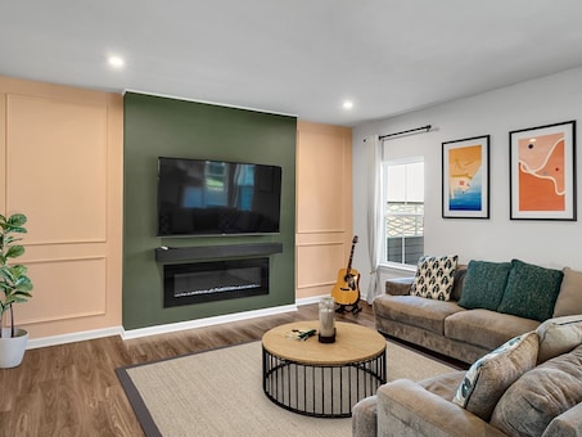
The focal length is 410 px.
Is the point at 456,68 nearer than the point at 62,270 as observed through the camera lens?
Yes

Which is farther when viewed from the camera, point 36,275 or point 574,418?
point 36,275

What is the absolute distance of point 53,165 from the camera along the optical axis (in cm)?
420

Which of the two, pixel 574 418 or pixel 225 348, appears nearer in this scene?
pixel 574 418

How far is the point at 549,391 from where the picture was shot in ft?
4.23

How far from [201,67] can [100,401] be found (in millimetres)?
2714

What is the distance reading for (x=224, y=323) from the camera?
16.0 ft

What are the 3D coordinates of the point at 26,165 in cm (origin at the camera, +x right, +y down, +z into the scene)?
(-251, -51, 409)

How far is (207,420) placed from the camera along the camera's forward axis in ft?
8.71

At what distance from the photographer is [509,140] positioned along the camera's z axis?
388cm

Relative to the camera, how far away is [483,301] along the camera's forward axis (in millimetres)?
3604

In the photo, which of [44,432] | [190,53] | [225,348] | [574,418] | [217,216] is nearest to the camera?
[574,418]

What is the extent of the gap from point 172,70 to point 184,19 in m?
1.04

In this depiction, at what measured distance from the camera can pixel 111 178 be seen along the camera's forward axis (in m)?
4.46

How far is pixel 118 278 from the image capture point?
4.51 metres

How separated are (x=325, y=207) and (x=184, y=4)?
375 cm

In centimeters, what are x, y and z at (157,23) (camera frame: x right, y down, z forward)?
(-88, -130, 277)

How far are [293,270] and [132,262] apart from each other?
6.60 feet

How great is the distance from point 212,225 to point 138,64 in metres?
1.88

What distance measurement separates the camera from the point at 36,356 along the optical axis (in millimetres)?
3878

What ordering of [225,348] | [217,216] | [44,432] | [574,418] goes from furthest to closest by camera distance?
[217,216] → [225,348] → [44,432] → [574,418]

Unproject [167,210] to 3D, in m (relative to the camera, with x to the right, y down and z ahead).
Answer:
(-1.31, -0.09, 4.50)

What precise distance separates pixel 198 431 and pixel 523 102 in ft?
12.7
